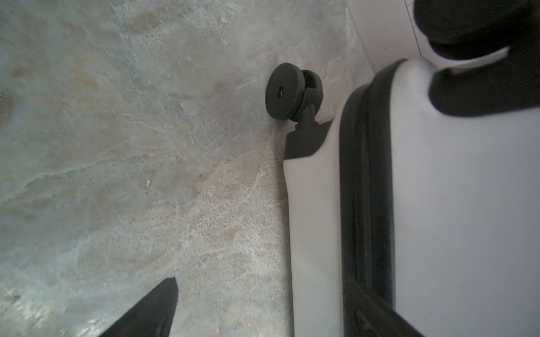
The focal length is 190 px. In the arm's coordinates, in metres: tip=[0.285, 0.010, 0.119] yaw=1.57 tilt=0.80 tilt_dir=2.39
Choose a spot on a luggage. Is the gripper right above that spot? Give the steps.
Luggage: pixel (453, 204)
Going straight down, the gripper lands at: (193, 243)
Error right in the image ≈ 0.084 m
Error up in the image ≈ 0.038 m
Image right, in the arm's axes = (cos(yaw), sin(yaw)) = (cos(1.57), sin(1.57)) = (0.001, 1.000)
Image up, in the arm's axes = (-sin(yaw), cos(yaw)) = (-1.000, 0.001)
Move = error right × image right + error up × image up = 0.084 × (0.001, 1.000) + 0.038 × (-1.000, 0.001) = (-0.038, 0.084) m
Target = tip + move = (0.285, 0.010) + (-0.038, 0.084) = (0.247, 0.094) m
Distance to move = √((-0.038)² + 0.084²) = 0.092 m
Lined up (within 0.02 m)? 0.092 ≥ 0.02, so no
